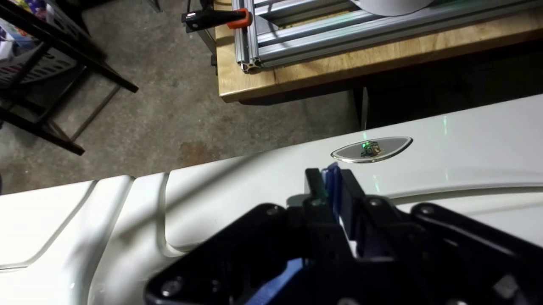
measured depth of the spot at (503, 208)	11.3 inches
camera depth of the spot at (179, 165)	59.8 inches
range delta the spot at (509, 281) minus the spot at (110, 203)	-13.9 inches
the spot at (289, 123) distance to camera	55.1 inches
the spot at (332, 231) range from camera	4.0 inches
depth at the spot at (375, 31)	18.7 inches
